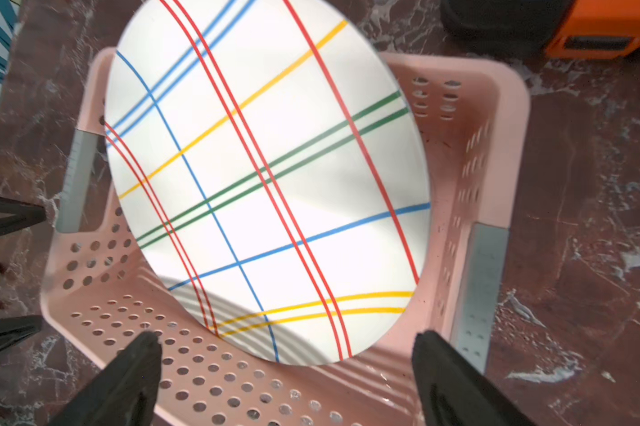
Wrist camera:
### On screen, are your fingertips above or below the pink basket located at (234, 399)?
above

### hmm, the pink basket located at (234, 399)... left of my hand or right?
left

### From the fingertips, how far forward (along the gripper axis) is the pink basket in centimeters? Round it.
7

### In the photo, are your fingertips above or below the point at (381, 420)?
above

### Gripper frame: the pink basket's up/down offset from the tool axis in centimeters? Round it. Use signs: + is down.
+15

